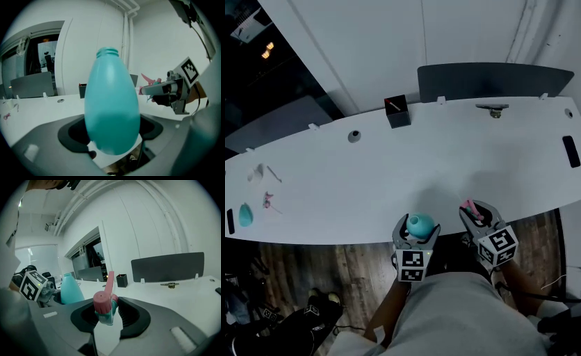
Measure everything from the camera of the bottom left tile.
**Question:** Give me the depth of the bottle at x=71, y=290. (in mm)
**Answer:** about 135 mm

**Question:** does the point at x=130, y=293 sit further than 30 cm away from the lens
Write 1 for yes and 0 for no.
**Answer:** 1

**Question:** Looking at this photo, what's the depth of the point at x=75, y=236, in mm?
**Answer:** about 1312 mm

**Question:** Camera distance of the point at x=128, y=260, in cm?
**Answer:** about 76.2 cm

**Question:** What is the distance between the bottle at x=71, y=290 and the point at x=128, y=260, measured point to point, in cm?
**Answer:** about 75.0 cm

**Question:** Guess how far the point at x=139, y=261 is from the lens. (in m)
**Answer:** about 0.468 m

